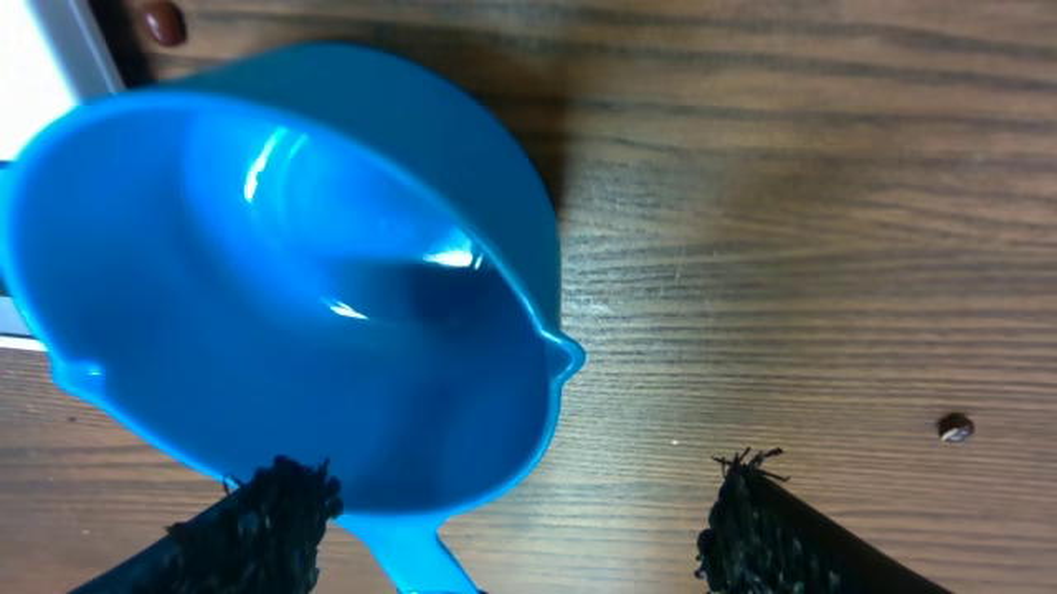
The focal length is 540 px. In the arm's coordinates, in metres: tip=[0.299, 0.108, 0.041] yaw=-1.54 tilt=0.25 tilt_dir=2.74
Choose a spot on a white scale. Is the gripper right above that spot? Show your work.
White scale: pixel (56, 63)
Where the gripper would land: (524, 482)
Error right in the image ~ -0.081 m
Error up in the image ~ 0.062 m
Image right, in the arm's axes = (cos(yaw), sin(yaw)) = (cos(-1.54), sin(-1.54)) = (0.031, -1.000)
Image up, in the arm's axes = (-sin(yaw), cos(yaw)) = (1.000, 0.031)
Move = error right * image right + error up * image up = -0.081 * (0.031, -1.000) + 0.062 * (1.000, 0.031) = (0.059, 0.083) m
New position = tip + move = (0.299, 0.108) + (0.059, 0.083) = (0.358, 0.191) m
Length of the move = sqrt(0.059**2 + 0.083**2) = 0.102 m
Lined up (within 0.02 m)? 0.102 >= 0.02, so no
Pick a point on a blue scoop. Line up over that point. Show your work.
Blue scoop: pixel (281, 254)
Where the gripper would land: (524, 482)
Error right in the image ~ -0.061 m
Error up in the image ~ 0.017 m
Image right, in the arm's axes = (cos(yaw), sin(yaw)) = (cos(-1.54), sin(-1.54)) = (0.031, -1.000)
Image up, in the arm's axes = (-sin(yaw), cos(yaw)) = (1.000, 0.031)
Move = error right * image right + error up * image up = -0.061 * (0.031, -1.000) + 0.017 * (1.000, 0.031) = (0.015, 0.062) m
New position = tip + move = (0.299, 0.108) + (0.015, 0.062) = (0.314, 0.170) m
Length of the move = sqrt(0.015**2 + 0.062**2) = 0.064 m
Lined up before the move (within 0.02 m)? 0.064 >= 0.02, so no
